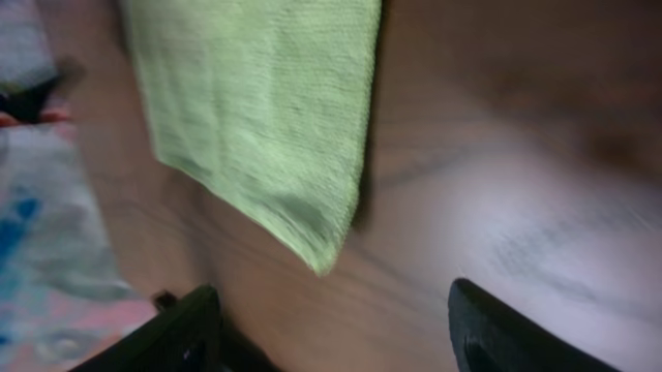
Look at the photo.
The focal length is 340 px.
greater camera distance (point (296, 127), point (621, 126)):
point (296, 127)
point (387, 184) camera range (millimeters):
169
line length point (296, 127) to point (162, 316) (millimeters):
150
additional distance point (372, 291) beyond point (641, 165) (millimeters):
97
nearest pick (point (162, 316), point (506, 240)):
point (162, 316)
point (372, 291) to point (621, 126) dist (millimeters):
140
